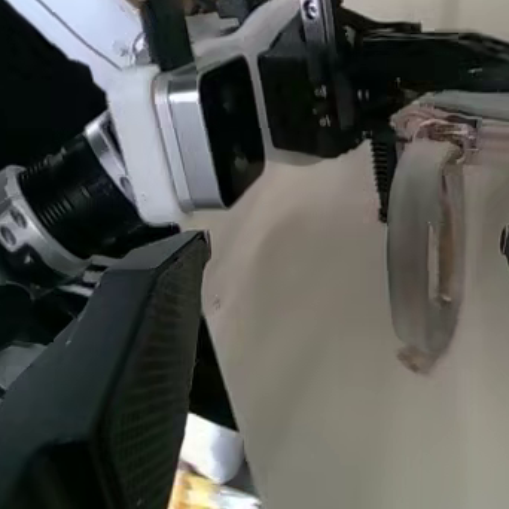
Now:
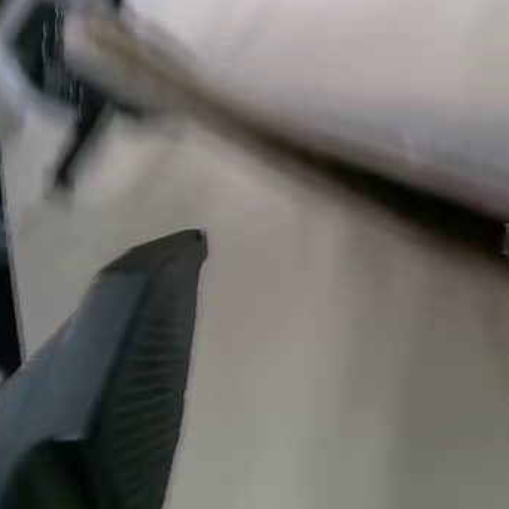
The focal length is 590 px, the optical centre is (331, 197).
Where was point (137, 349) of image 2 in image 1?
on the gripper
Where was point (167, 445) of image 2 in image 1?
on the gripper
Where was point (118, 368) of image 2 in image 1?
on the gripper
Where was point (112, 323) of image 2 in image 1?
on the gripper
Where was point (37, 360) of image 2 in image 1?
on the gripper
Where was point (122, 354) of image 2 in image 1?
on the gripper
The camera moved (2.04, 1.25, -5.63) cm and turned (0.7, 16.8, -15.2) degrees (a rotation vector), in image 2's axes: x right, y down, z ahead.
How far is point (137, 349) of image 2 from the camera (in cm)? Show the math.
In image 1: it moves with the camera, so can't triangulate
Estimated depth: about 6.4 cm
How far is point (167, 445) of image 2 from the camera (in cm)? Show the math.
In image 1: it moves with the camera, so can't triangulate
Estimated depth: about 7.4 cm
